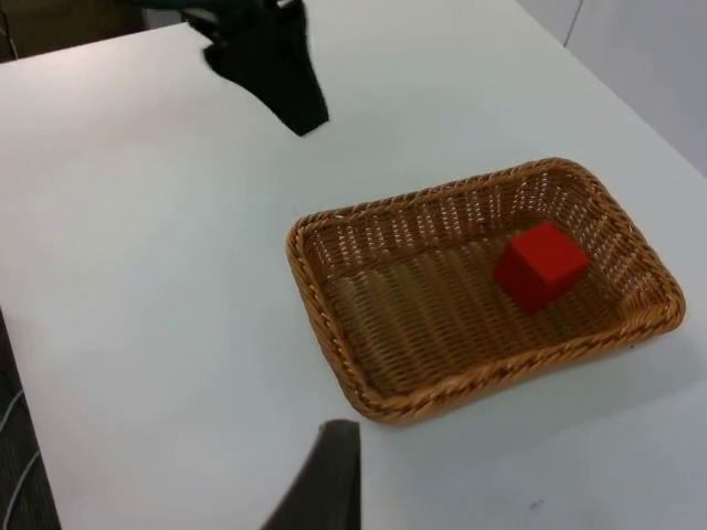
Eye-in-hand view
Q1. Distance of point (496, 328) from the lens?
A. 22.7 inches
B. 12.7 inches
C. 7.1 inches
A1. A

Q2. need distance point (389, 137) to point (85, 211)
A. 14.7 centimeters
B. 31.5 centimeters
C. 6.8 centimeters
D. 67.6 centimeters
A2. B

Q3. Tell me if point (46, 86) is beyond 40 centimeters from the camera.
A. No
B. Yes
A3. B

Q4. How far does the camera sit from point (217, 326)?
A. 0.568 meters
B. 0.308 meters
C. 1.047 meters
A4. A

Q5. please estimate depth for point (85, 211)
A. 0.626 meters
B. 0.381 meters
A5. A

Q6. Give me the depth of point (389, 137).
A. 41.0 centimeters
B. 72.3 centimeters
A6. B

